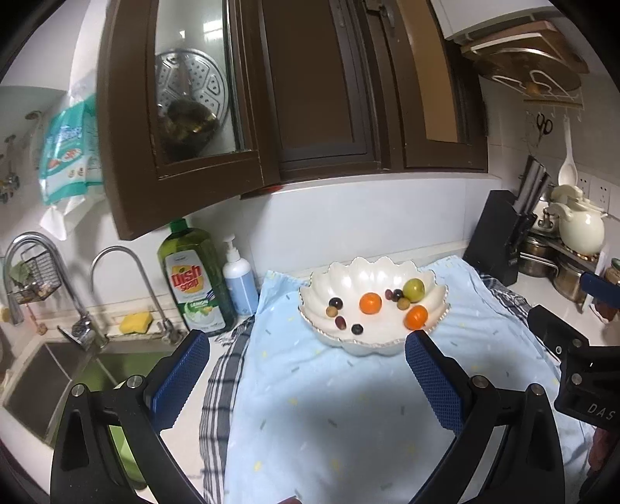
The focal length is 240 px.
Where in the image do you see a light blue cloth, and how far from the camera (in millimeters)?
(349,407), 284 millimeters

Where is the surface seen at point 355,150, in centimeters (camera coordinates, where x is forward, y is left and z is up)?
(59.8, -13.3, 31.3)

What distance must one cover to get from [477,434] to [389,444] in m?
0.258

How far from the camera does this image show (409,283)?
0.450 meters

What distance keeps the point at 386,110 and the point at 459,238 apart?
41.2 cm

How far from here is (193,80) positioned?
1.065 ft

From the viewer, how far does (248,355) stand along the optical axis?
15.49 inches

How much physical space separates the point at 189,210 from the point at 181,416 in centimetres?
31.7

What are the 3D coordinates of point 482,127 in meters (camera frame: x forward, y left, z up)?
(0.519, -0.567, 0.439)

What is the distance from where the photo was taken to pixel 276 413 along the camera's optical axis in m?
0.286

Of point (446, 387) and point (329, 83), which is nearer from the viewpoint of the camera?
point (446, 387)

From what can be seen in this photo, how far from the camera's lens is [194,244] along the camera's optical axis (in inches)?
15.18

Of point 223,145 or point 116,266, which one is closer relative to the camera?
point 223,145

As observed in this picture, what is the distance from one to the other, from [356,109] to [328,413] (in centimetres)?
69.2

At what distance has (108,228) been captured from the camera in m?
0.428

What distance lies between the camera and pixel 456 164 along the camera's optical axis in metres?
0.567

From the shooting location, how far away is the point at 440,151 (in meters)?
0.544

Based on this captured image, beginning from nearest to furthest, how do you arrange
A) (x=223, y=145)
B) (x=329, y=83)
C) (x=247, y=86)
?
(x=247, y=86)
(x=223, y=145)
(x=329, y=83)
